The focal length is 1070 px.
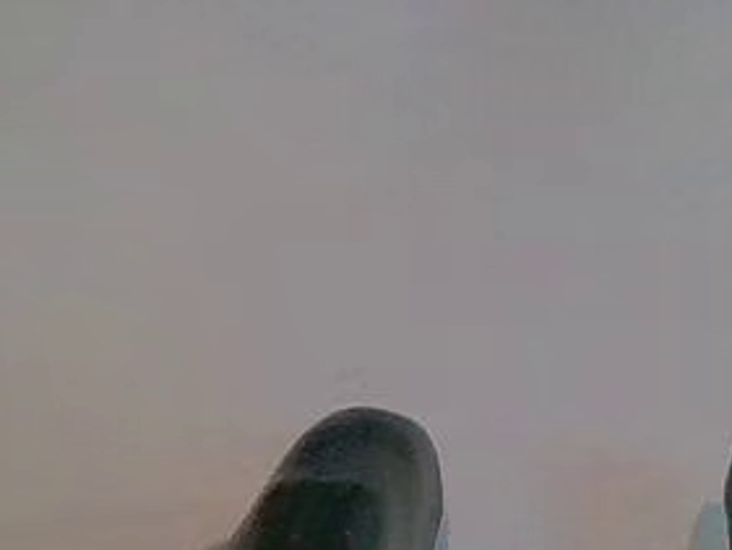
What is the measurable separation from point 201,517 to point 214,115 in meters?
0.089

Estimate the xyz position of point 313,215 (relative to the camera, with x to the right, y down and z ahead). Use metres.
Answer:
(-0.008, -0.009, 0.167)

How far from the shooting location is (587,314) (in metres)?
0.155

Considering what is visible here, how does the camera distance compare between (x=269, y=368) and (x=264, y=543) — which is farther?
(x=269, y=368)

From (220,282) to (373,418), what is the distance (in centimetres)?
5.5

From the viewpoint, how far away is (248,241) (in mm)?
159

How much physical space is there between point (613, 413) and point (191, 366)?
0.055m

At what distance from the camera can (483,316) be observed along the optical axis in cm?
15.1

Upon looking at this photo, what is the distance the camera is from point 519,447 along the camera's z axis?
0.130 metres

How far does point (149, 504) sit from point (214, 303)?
0.036 metres

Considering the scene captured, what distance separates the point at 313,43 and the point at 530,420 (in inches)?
4.34

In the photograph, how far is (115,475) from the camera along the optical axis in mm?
121

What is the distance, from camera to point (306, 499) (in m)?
0.081

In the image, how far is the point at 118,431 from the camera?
0.126m

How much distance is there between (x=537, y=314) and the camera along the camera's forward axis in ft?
0.503

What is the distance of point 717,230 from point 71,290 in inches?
4.13

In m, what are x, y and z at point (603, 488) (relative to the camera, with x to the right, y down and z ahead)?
(0.029, 0.026, 0.125)

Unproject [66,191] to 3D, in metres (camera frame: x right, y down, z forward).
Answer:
(-0.044, -0.012, 0.164)

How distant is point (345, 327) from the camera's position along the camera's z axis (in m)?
0.146
